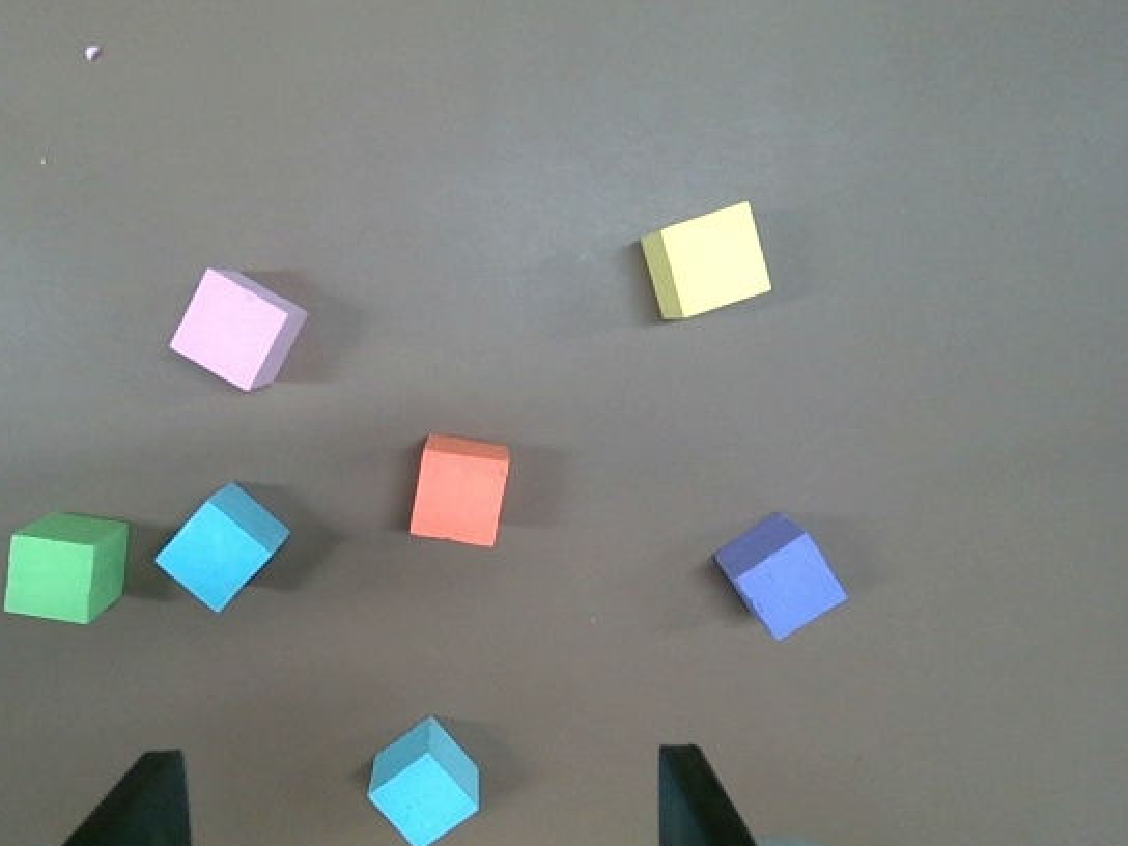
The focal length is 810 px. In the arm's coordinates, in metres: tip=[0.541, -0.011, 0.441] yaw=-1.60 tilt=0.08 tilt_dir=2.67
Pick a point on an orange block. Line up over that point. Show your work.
Orange block: pixel (461, 482)
Where the gripper would land: (476, 436)
Error right in the picture ~ -0.009 m
Error up in the picture ~ -0.022 m
Picture right, in the arm's axes = (cos(yaw), sin(yaw)) = (cos(-1.60), sin(-1.60)) = (-0.029, -1.000)
Picture up, in the arm's axes = (-sin(yaw), cos(yaw)) = (1.000, -0.029)
Move = error right * picture right + error up * picture up = -0.009 * (-0.029, -1.000) + (-0.022) * (1.000, -0.029) = (-0.022, 0.010) m
Goal = tip + move = (0.541, -0.011) + (-0.022, 0.010) = (0.519, -0.001) m
Distance to move = sqrt((-0.022)**2 + 0.010**2) = 0.024 m
Lined up before moving (within 0.02 m)? 0.024 >= 0.02, so no
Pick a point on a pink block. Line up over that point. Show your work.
Pink block: pixel (239, 328)
Where the gripper would land: (476, 436)
Error right in the picture ~ -0.153 m
Error up in the picture ~ 0.082 m
Picture right, in the arm's axes = (cos(yaw), sin(yaw)) = (cos(-1.60), sin(-1.60)) = (-0.029, -1.000)
Picture up, in the arm's axes = (-sin(yaw), cos(yaw)) = (1.000, -0.029)
Move = error right * picture right + error up * picture up = -0.153 * (-0.029, -1.000) + 0.082 * (1.000, -0.029) = (0.086, 0.151) m
Goal = tip + move = (0.541, -0.011) + (0.086, 0.151) = (0.627, 0.140) m
Distance to move = sqrt(0.086**2 + 0.151**2) = 0.174 m
Lined up before moving (within 0.02 m)? 0.174 >= 0.02, so no
